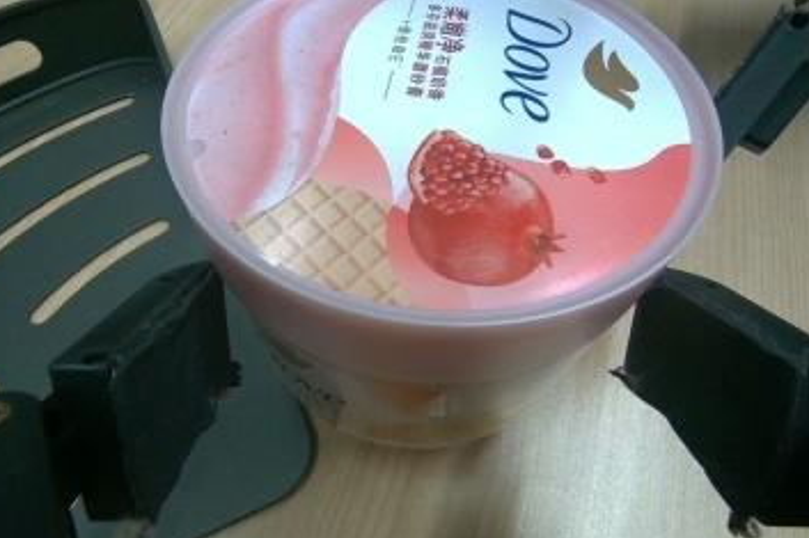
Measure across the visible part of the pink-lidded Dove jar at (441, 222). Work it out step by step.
Physical span: about 6.9 cm
Edges: (198, 222), (700, 222)
Span in the image = 700 - 198 = 502 px
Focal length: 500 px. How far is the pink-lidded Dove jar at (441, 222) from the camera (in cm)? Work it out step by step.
Distance = focal length * physical span / span in the image = 500 * 6.9 / 502 = 6.9 cm
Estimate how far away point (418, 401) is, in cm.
8.3
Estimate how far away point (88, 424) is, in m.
0.062
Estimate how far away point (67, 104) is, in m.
0.228
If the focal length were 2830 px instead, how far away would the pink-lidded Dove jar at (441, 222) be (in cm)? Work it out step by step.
Distance = focal length * physical span / span in the image = 2830 * 6.9 / 502 = 38.9 cm
